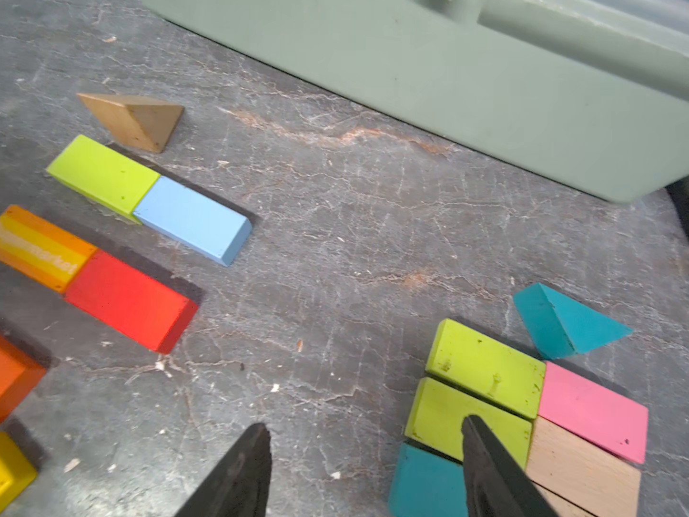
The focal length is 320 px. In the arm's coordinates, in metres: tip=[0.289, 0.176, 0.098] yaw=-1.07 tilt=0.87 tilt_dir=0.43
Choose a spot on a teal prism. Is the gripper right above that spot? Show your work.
Teal prism: pixel (562, 327)
Going straight down, the gripper lands at: (352, 433)
Offset right in the image ≈ 0.112 m
Offset up in the image ≈ 0.050 m
Image right, in the arm's axes = (cos(yaw), sin(yaw)) = (cos(-1.07), sin(-1.07)) = (0.480, -0.877)
Image up, in the arm's axes = (-sin(yaw), cos(yaw)) = (0.877, 0.480)
Move = offset right × image right + offset up × image up = 0.112 × (0.480, -0.877) + 0.050 × (0.877, 0.480) = (0.098, -0.074) m
Goal = tip + move = (0.289, 0.176) + (0.098, -0.074) = (0.387, 0.102) m
Distance to move = √(0.098² + (-0.074)²) = 0.123 m
Lined up (within 0.02 m)? 0.123 ≥ 0.02, so no
